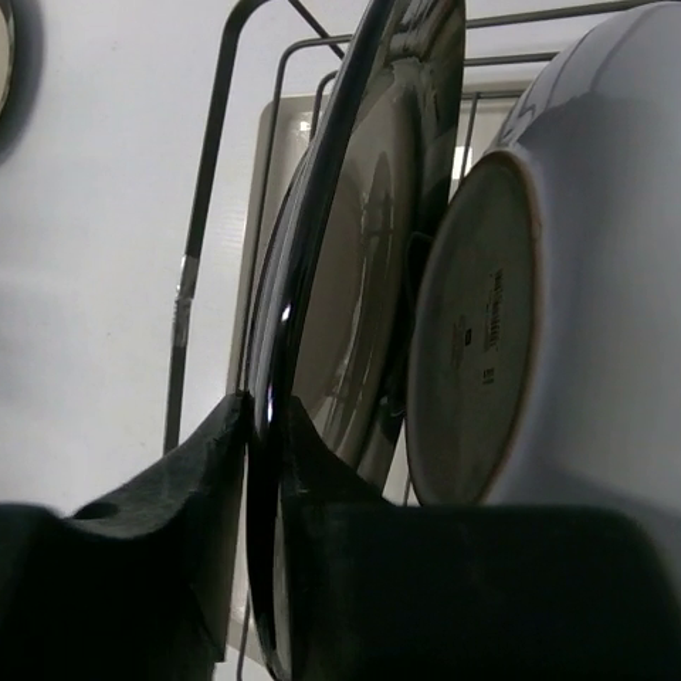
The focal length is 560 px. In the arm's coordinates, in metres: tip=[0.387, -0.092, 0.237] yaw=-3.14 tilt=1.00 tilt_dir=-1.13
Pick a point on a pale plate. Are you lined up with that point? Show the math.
Pale plate: at (598, 284)
Where the gripper would land if it went straight down: (485, 365)
Error right in the image ≈ 0.077 m
Error up in the image ≈ 0.030 m
Image right, in the arm's axes = (cos(yaw), sin(yaw)) = (cos(-3.14), sin(-3.14)) = (-1.000, -0.002)
Image up, in the arm's axes = (-sin(yaw), cos(yaw)) = (0.002, -1.000)
Move = error right × image right + error up × image up = 0.077 × (-1.000, -0.002) + 0.030 × (0.002, -1.000) = (-0.077, -0.030) m
New position = tip + move = (0.387, -0.092) + (-0.077, -0.030) = (0.310, -0.122) m
Length of the move = √((-0.077)² + (-0.030)²) = 0.083 m
Lined up (within 0.02 m)? 0.083 ≥ 0.02, so no
